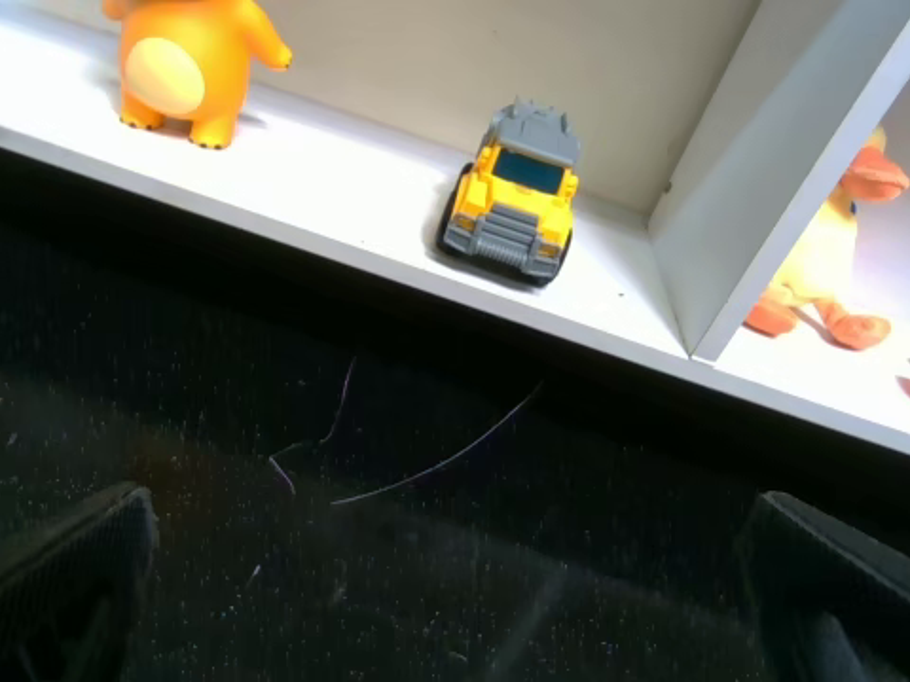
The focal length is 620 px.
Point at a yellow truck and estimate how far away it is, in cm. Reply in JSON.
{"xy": [507, 216], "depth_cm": 28.3}
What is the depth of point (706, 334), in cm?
29.5
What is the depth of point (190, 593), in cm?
23.5
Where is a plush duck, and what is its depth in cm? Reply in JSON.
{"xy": [810, 281], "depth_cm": 35.4}
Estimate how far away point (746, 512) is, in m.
0.358
